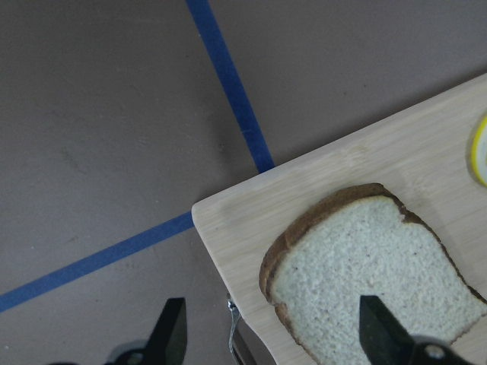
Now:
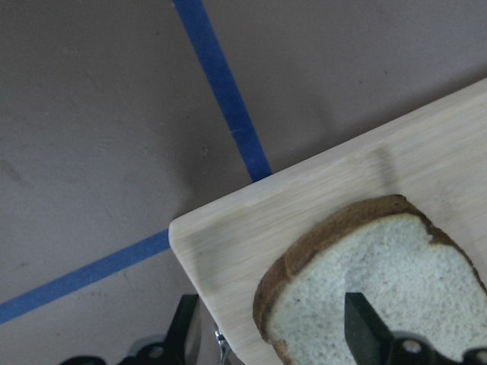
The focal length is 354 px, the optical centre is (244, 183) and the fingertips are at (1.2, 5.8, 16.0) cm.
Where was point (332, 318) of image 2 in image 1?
[324, 286]
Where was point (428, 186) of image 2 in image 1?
[401, 177]
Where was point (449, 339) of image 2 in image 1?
[426, 310]
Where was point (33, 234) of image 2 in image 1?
[84, 213]
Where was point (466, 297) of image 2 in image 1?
[438, 271]
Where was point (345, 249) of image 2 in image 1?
[333, 224]
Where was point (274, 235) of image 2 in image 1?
[277, 214]
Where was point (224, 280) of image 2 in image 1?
[236, 253]
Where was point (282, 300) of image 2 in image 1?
[283, 267]
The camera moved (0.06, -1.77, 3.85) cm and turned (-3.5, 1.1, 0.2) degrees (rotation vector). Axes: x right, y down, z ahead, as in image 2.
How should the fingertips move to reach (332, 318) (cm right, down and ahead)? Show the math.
Match in image 1: (324, 286)
Lens distortion: small
Without the rotation = (324, 286) rotated by (3.5, -1.1, -0.2) degrees = (316, 262)
Disparity in y = 262 - 318 = -56 px
Pixels from centre = 262 - 183 = 79 px
Depth = (focal length * move down - pixels from centre * move ahead) / disparity = (354 * (-1.77) - 79 * 3.85) / (-56) = (-626.58 - 304.15) / (-56) = -930.73 / (-56) = 16.6 cm
Right of the camera = (x - centre x) * depth / focal length = (332 - 244) * 16.6 / 354 = 4.1 cm
Down from the camera = (y - centre y) * depth / focal length = (318 - 183) * 16.6 / 354 = 6.3 cm
From the fingertips = (right, down, depth) - fingertips = (4.1, 6.3, 16.6) - (1.2, 5.8, 16.0) = (2.9, 0.5, 0.6) cm
Between the fingers? maybe
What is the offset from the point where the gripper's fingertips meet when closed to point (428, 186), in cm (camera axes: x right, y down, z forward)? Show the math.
Match in image 1: (401, 177)
Lens distortion: small
Without the rotation = (401, 177) rotated by (3.5, -1.1, -0.2) degrees = (393, 155)
Disparity in x = 393 - 428 = -35 px
Pixels from centre = 393 - 244 = 149 px
Depth = (focal length * move right - pixels from centre * move ahead) / disparity = (354 * 0.06 - 149 * 3.85) / (-35) = (21.24 - 573.65) / (-35) = -552.41 / (-35) = 15.8 cm
Right of the camera = (x - centre x) * depth / focal length = (428 - 244) * 15.8 / 354 = 8.2 cm
Down from the camera = (y - centre y) * depth / focal length = (186 - 183) * 15.8 / 354 = 0.1 cm
From the fingertips = (right, down, depth) - fingertips = (8.2, 0.1, 15.8) - (1.2, 5.8, 16.0) = (7.0, -5.7, -0.2) cm
Between the fingers? no
